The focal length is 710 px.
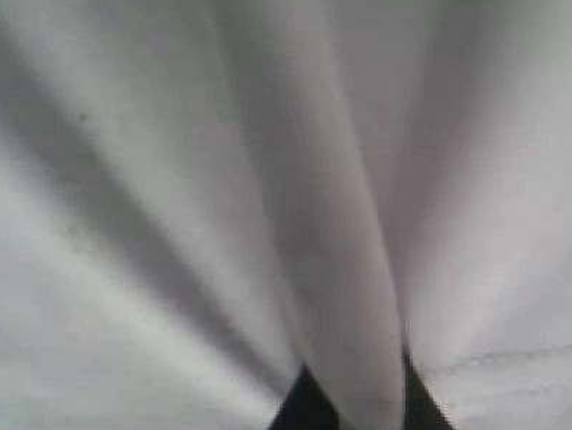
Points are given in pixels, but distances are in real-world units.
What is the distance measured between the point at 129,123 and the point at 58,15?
0.058 feet

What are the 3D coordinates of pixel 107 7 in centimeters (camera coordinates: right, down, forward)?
(-2.5, -2.9, 10.4)

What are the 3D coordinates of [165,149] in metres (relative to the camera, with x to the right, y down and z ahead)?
(-0.018, -0.010, 0.112)

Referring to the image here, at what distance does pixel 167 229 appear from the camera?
11.7 centimetres

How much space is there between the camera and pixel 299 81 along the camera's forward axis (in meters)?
0.104

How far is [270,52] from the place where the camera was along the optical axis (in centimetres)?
10.3

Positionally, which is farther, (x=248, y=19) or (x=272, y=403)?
(x=272, y=403)

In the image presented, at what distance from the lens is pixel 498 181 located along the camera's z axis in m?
0.109

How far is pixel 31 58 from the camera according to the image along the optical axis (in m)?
0.108

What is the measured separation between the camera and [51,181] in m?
0.117

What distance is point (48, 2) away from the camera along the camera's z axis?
10.4 centimetres

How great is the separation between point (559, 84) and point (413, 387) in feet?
0.162

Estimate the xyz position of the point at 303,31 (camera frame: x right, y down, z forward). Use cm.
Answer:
(0.2, -2.6, 10.1)

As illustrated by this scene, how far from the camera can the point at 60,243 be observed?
122 mm

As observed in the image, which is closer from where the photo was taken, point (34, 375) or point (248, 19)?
point (248, 19)

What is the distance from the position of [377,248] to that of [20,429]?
78 mm

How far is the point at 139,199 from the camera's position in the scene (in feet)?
0.381

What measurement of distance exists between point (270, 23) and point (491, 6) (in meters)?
0.031

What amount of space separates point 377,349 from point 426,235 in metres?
0.021

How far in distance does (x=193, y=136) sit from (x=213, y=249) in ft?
0.063

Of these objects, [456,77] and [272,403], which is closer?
[456,77]
